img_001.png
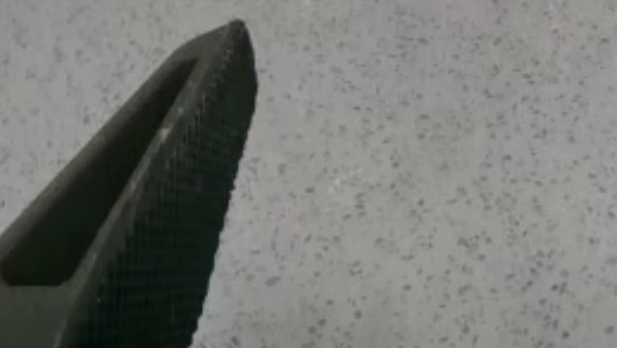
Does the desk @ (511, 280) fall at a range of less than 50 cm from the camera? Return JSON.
{"answer": true}
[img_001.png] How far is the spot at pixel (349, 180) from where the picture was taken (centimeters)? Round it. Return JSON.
{"answer_cm": 34}
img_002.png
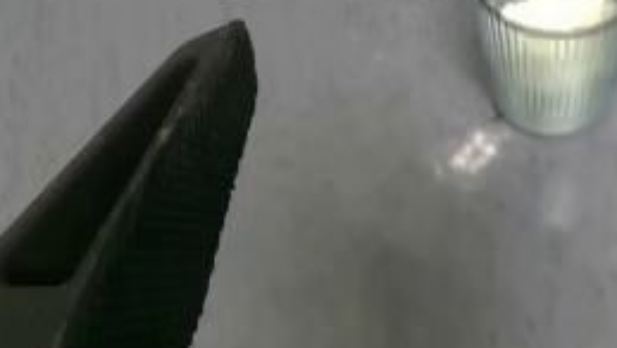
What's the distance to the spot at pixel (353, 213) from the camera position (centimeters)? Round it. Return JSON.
{"answer_cm": 42}
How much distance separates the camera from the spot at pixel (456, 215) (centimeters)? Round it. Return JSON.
{"answer_cm": 41}
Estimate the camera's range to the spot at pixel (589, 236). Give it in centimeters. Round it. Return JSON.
{"answer_cm": 38}
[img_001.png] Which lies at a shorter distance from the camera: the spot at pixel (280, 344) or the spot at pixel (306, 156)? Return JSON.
{"answer": "spot at pixel (280, 344)"}
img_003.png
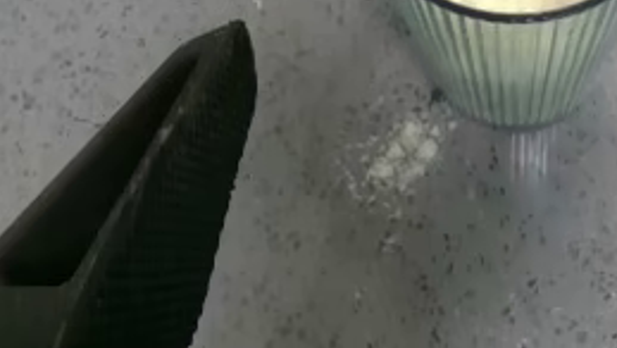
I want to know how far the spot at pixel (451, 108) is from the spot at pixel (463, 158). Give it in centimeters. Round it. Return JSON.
{"answer_cm": 2}
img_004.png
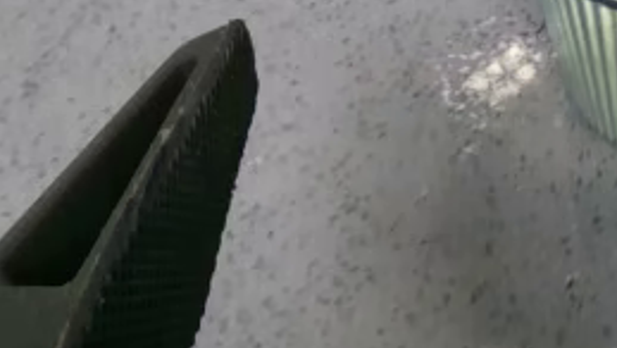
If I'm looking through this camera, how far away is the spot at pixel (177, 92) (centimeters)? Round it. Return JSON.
{"answer_cm": 11}
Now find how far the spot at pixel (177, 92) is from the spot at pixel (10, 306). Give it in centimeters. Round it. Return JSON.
{"answer_cm": 4}
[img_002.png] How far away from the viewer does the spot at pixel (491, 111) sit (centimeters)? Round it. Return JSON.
{"answer_cm": 43}
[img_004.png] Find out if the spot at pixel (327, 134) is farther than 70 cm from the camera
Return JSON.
{"answer": false}
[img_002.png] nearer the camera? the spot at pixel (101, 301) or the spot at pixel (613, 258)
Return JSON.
{"answer": "spot at pixel (101, 301)"}
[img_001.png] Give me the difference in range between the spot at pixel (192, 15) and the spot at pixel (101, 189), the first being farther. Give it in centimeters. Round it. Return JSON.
{"answer_cm": 34}
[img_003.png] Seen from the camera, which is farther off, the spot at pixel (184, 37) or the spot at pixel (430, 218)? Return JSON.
{"answer": "spot at pixel (184, 37)"}
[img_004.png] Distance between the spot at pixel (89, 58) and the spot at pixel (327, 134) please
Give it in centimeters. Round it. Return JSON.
{"answer_cm": 12}
